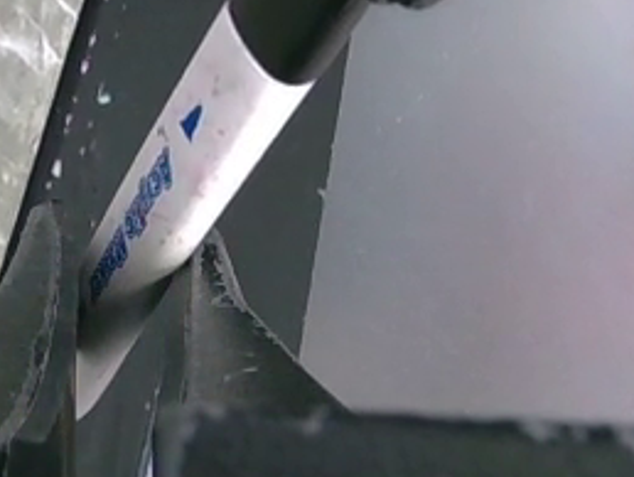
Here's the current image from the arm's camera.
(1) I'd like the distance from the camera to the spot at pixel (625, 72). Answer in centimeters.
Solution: 56.0 centimeters
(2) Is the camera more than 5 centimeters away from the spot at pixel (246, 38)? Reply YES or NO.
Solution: YES
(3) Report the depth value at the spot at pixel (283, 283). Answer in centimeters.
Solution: 36.9 centimeters
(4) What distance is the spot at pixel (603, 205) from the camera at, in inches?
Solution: 20.7 inches
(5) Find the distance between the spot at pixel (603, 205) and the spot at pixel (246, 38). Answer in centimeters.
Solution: 45.6 centimeters
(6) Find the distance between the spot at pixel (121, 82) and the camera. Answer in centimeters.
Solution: 33.1 centimeters
